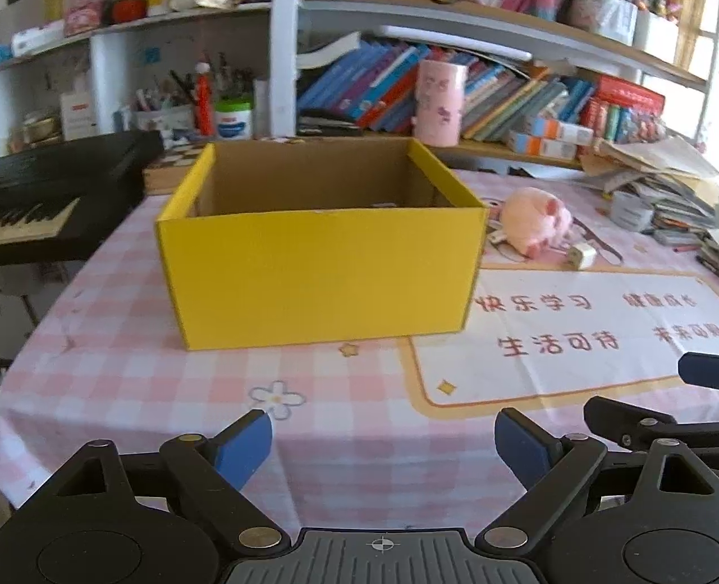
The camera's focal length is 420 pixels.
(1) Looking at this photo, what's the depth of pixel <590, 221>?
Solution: I'd say 60.1 cm.
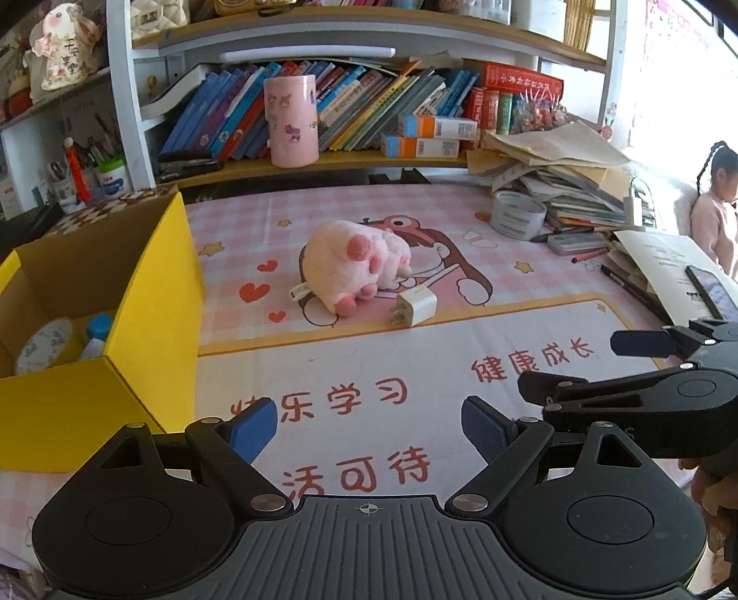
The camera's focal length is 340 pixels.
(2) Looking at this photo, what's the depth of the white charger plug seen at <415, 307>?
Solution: I'd say 29.4 cm.
